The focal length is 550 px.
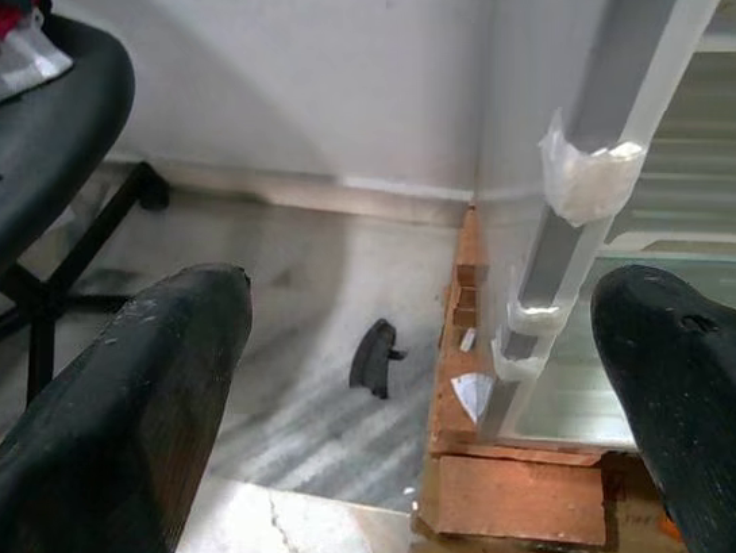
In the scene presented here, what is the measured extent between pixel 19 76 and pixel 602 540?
2.611 feet

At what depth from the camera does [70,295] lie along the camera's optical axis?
87.9 cm

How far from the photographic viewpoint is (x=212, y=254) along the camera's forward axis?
0.980 meters

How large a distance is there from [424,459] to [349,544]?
14.9 cm

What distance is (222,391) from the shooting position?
0.087 meters

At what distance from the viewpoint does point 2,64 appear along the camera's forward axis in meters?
0.520

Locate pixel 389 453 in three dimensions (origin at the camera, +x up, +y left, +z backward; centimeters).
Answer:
(-25.4, -3.1, -79.7)

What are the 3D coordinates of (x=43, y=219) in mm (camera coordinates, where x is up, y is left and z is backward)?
(55, 310, -536)

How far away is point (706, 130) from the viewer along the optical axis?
0.419m

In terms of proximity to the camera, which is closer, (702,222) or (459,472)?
(702,222)

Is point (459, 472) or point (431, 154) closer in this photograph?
point (459, 472)

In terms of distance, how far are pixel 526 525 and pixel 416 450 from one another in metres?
0.183

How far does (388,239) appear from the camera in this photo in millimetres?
961

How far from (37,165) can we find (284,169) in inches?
18.43

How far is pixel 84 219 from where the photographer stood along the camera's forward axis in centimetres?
99.7

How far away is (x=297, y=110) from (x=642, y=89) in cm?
71.3

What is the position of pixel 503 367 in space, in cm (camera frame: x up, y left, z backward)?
(-6.3, -9.4, -38.2)

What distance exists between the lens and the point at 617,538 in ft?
2.285

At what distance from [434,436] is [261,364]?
1.071 feet

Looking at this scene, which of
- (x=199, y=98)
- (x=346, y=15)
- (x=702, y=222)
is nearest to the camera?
(x=702, y=222)

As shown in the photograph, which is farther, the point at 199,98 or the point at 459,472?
the point at 199,98

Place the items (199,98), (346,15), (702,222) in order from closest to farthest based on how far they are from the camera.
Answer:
(702,222) → (346,15) → (199,98)

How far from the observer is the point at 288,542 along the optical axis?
0.755 m
